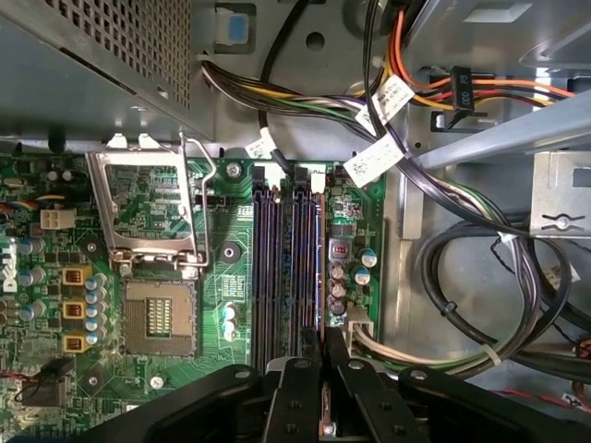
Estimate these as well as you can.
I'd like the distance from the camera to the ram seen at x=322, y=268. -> 187 millimeters
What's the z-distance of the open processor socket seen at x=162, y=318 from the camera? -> 198 millimeters
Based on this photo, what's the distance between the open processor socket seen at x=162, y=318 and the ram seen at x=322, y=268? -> 92 millimeters
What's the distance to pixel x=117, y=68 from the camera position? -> 98 millimeters
